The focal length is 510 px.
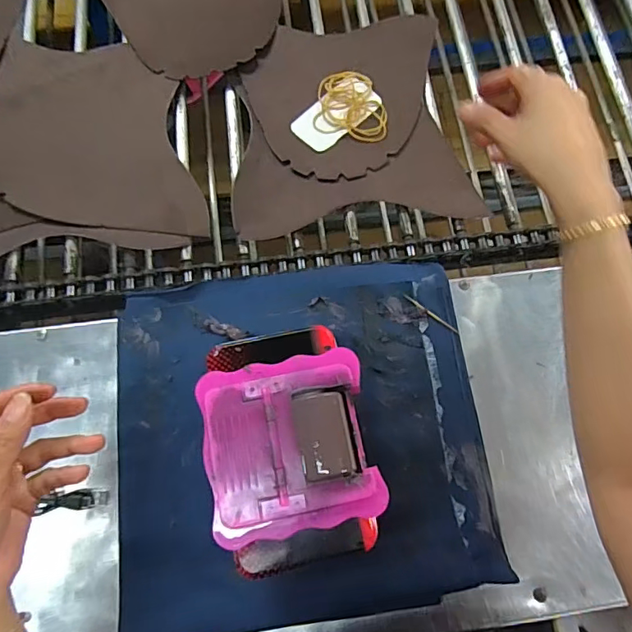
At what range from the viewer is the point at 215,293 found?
1.584 feet

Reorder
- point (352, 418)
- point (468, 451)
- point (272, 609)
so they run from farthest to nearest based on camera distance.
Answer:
point (468, 451) > point (272, 609) > point (352, 418)

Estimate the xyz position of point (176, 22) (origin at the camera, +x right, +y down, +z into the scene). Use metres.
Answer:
(-0.165, -0.350, 0.610)

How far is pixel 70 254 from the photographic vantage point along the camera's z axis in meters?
0.521

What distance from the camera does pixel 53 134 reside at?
55.6cm

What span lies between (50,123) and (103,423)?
0.335m

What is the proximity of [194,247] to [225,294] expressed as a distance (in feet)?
0.250

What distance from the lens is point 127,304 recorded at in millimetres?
478

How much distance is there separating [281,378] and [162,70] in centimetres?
43.0

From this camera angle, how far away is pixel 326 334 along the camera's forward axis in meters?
0.381

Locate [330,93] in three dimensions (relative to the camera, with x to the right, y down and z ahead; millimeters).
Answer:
(17, -250, 568)

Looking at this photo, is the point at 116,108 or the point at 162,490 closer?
the point at 162,490

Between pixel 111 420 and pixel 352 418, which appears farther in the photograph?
pixel 111 420

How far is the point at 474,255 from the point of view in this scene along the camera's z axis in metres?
0.522

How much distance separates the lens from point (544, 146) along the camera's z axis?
343 mm

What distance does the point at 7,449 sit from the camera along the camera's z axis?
1.039 feet

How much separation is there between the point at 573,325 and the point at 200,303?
31.6cm

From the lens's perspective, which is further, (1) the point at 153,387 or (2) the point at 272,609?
(1) the point at 153,387

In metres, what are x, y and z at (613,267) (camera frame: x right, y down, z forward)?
(0.195, -0.032, 0.323)

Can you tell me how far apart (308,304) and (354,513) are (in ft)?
0.714

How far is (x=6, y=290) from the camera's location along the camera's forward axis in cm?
51.5

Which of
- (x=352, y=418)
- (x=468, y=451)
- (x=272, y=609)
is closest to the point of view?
(x=352, y=418)

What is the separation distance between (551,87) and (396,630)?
43.0 cm
